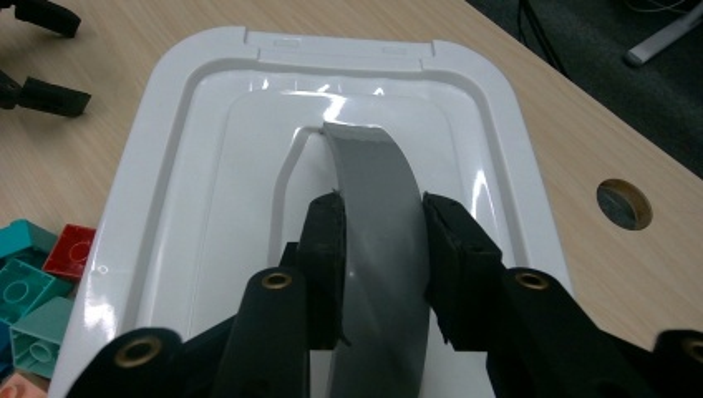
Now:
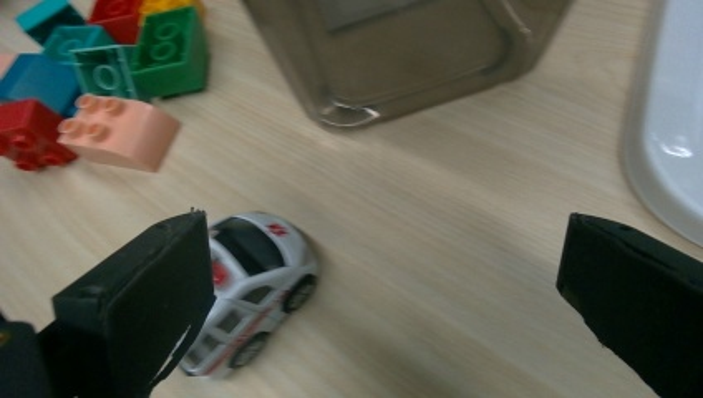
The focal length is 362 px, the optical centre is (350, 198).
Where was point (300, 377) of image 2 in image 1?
out of view
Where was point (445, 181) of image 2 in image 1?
out of view
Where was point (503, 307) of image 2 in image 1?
out of view
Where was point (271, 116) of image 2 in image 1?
out of view
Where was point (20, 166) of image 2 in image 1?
out of view
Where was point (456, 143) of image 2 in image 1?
out of view
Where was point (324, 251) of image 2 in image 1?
out of view
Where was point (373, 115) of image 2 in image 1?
out of view
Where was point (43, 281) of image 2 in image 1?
out of view
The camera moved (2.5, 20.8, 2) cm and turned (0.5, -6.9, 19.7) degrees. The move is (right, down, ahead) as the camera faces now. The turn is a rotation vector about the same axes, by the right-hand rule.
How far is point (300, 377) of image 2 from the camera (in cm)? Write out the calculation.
Same point in image 1: out of view, so can't triangulate
Depth by eye ≈ 13.6 cm
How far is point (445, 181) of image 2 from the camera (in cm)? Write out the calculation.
Same point in image 1: out of view, so can't triangulate
Depth by eye ≈ 16.2 cm
